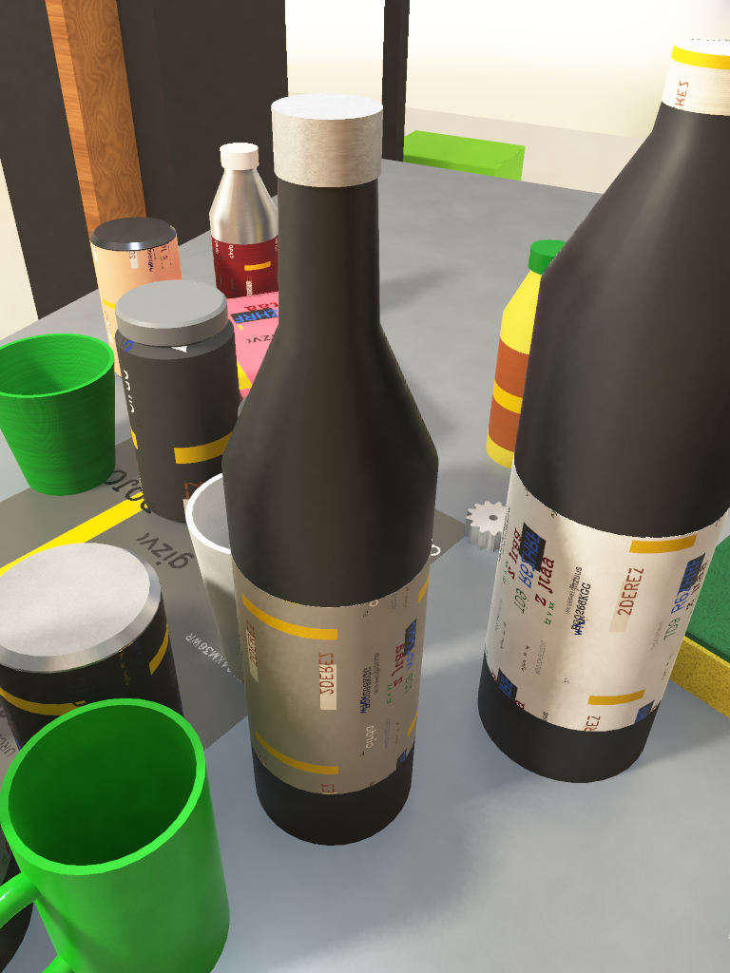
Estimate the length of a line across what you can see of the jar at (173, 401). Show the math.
Physical size ≈ 6.8 cm
Opposite edges: (127, 410), (238, 390)
Apparent size = sqrt((238 - 127)^2 + (410 - 390)^2) = 113 px
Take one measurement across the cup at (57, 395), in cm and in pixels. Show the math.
Physical size ≈ 11.3 cm
Opposite edges: (57, 333), (57, 495)
Apparent size = 495 - 333 = 162 px
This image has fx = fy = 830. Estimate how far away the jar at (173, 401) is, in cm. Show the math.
Depth = focal length * physical size / apparent size = 830 * 6.8 / 113 = 49.9 cm
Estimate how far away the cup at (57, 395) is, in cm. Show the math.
Depth = focal length * physical size / apparent size = 830 * 11.3 / 162 = 57.9 cm
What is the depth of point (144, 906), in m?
0.275
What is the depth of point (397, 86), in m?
2.831
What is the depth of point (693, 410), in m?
0.276
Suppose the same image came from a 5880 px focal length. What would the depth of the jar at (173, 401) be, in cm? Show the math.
Depth = focal length * physical size / apparent size = 5880 * 6.8 / 113 = 353.8 cm
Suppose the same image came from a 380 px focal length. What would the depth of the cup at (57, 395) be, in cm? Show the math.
Depth = focal length * physical size / apparent size = 380 * 11.3 / 162 = 26.5 cm
